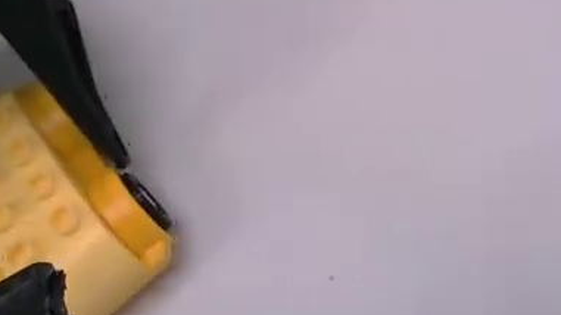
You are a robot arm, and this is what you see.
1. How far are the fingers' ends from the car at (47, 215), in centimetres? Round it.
14 cm
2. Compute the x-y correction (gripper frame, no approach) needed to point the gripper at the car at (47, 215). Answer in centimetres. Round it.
left: 10 cm; down: 5 cm
